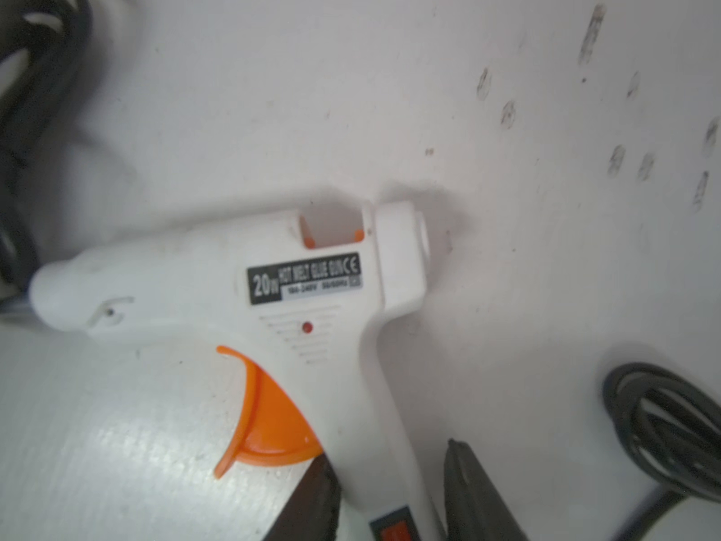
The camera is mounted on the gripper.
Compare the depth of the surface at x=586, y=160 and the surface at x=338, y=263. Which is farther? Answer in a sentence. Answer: The surface at x=586, y=160, it's more distant.
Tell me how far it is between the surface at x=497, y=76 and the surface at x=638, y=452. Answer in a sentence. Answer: They're about 12 centimeters apart.
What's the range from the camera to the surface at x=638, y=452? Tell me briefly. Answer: Approximately 9 centimeters.
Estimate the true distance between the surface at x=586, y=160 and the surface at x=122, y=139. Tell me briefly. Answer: Somewhere around 15 centimeters.
